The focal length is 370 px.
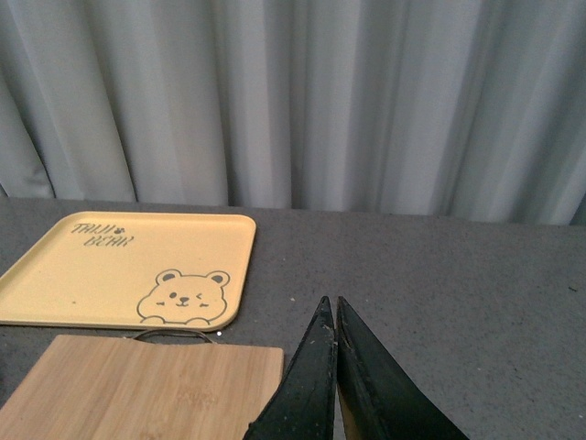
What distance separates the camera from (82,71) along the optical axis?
0.506 meters

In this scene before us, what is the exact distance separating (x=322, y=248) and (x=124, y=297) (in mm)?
274

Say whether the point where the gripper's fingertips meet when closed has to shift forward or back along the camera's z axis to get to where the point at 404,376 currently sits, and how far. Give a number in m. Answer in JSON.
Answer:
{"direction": "back", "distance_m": 0.030}

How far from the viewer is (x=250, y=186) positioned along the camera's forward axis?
2.059ft

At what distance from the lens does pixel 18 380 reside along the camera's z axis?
13.89 inches

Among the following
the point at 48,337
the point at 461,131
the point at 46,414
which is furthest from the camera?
the point at 461,131

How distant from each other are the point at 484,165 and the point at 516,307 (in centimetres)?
25.2

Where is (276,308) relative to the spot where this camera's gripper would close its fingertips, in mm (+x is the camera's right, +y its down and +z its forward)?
(-29, 78, 336)

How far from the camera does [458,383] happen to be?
354 millimetres

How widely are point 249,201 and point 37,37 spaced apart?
37.0 cm

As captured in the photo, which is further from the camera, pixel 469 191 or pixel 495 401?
pixel 469 191

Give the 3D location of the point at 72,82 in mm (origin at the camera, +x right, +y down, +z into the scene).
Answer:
(-311, -201, 509)

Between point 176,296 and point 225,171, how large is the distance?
0.251 metres

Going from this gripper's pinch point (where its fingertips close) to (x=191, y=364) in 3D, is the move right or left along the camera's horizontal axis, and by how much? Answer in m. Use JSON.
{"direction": "left", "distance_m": 0.107}

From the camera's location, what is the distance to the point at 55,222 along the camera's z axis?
23.25 inches

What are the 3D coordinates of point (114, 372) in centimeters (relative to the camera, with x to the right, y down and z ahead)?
(-17.0, 14.1, 34.5)

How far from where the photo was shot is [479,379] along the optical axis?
0.358 metres

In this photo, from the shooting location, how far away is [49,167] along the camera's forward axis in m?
0.628

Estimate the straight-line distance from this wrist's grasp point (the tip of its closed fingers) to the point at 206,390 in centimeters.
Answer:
27.5

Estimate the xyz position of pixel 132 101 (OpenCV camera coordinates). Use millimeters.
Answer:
(-244, -186, 548)

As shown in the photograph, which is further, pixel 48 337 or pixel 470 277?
pixel 470 277

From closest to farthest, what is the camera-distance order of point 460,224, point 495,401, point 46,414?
point 46,414 → point 495,401 → point 460,224

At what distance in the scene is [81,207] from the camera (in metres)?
0.628

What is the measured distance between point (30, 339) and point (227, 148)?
1.230 feet

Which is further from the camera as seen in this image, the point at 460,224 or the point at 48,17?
the point at 460,224

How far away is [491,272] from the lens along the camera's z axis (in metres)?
0.496

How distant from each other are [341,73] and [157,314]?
1.317 feet
